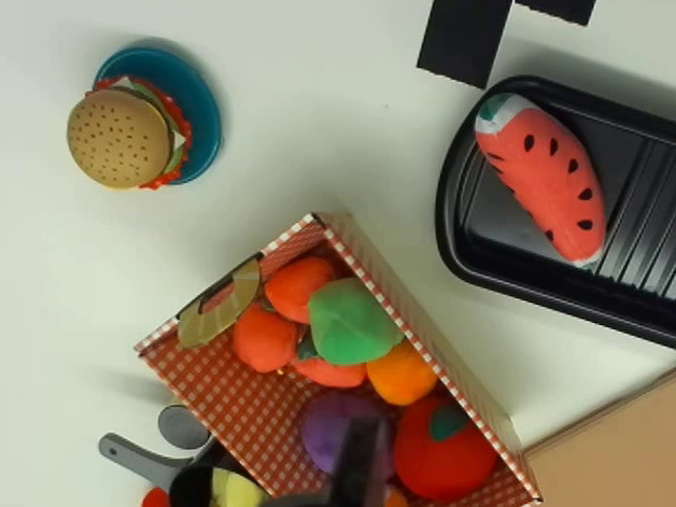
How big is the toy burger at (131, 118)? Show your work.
Physical size ≈ 9.8 cm
Opposite edges: (69, 118), (219, 118)
Size in pixels = 219 − 69 = 150 px
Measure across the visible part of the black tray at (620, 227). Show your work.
Physical size ≈ 15.0 cm
Opposite edges: (590, 319), (657, 117)
Size in pixels = √((657 − 590)² + (319 − 117)²) = 213 px
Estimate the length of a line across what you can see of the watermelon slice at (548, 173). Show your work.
Physical size ≈ 5.4 cm
Opposite edges: (516, 198), (583, 147)
Size in pixels = √((583 − 516)² + (198 − 147)²) = 84 px
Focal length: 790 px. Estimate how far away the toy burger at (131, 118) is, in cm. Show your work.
Depth = focal length × physical size / size in pixels = 790 × 9.8 / 150 = 51.6 cm
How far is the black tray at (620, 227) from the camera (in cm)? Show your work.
Depth = focal length × physical size / size in pixels = 790 × 15.0 / 213 = 55.6 cm
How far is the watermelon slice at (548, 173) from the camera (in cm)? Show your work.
Depth = focal length × physical size / size in pixels = 790 × 5.4 / 84 = 50.8 cm
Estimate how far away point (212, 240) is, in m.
0.624
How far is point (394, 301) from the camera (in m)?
0.537
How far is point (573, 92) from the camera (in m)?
0.507
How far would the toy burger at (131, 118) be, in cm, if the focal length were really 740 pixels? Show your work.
Depth = focal length × physical size / size in pixels = 740 × 9.8 / 150 = 48.3 cm
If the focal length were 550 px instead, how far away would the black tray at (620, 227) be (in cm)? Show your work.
Depth = focal length × physical size / size in pixels = 550 × 15.0 / 213 = 38.7 cm
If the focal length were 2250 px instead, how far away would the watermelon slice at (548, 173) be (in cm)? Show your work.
Depth = focal length × physical size / size in pixels = 2250 × 5.4 / 84 = 144.6 cm
